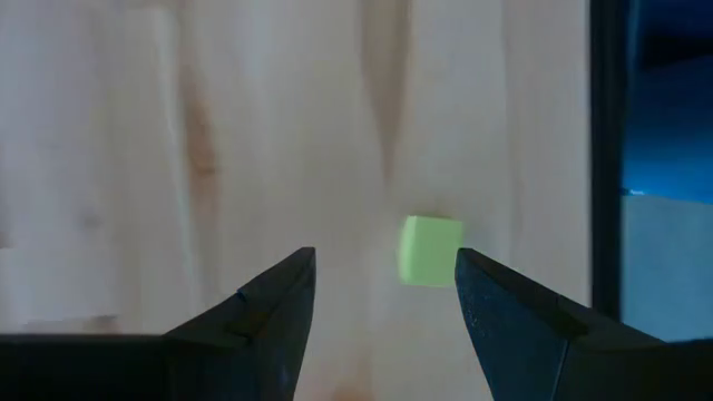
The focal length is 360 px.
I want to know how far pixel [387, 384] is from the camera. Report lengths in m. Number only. 0.211
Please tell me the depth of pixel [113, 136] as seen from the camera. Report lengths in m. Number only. 0.180
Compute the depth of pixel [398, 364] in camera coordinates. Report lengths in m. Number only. 0.210
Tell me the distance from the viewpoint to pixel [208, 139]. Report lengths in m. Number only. 0.186
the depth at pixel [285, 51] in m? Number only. 0.186
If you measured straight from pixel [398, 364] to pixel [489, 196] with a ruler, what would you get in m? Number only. 0.111
